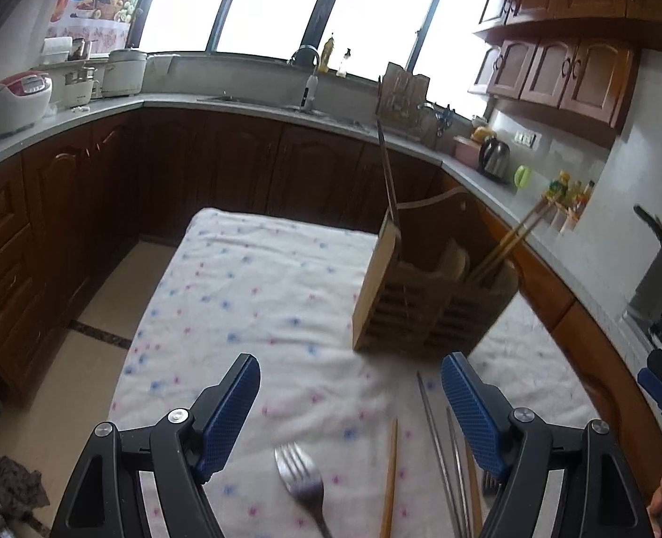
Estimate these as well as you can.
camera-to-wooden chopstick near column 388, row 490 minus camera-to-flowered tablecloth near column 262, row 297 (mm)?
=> -168
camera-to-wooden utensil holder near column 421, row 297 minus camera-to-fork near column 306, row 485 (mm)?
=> 89
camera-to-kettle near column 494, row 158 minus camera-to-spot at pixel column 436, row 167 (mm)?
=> 219
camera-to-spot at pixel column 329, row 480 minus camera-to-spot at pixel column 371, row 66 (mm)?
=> -1204
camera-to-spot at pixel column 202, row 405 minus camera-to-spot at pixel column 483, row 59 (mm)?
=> -1201
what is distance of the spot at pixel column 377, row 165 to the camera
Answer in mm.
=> 1091
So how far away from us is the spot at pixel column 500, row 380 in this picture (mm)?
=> 305
